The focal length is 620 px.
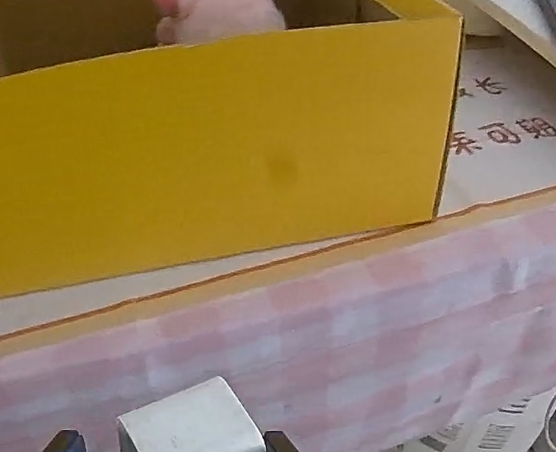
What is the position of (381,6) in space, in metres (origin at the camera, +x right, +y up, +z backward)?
(0.060, 0.121, -0.334)

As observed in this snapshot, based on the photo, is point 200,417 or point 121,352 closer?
point 200,417

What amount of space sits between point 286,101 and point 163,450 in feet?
0.582

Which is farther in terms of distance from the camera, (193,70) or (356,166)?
(356,166)

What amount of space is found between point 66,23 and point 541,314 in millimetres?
367

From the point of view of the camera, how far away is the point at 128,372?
10.75 inches

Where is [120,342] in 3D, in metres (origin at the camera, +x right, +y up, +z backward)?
(-0.070, -0.052, -0.273)

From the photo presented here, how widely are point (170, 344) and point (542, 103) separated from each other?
33.9 cm

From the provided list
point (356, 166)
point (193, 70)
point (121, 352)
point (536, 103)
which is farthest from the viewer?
point (536, 103)

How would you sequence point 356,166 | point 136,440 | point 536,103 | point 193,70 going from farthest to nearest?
1. point 536,103
2. point 356,166
3. point 193,70
4. point 136,440

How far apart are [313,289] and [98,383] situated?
0.359 ft

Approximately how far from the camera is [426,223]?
33.8 cm

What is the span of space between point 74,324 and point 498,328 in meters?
0.239

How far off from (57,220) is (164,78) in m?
0.082

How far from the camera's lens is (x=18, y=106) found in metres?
0.231

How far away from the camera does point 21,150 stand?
244 mm

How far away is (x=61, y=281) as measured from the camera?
0.963 ft

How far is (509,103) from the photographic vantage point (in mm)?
446

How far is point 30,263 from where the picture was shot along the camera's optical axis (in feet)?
0.924

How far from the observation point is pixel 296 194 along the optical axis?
299 millimetres

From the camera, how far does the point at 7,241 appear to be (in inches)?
10.65

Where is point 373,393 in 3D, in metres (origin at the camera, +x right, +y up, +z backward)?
(0.056, -0.094, -0.350)
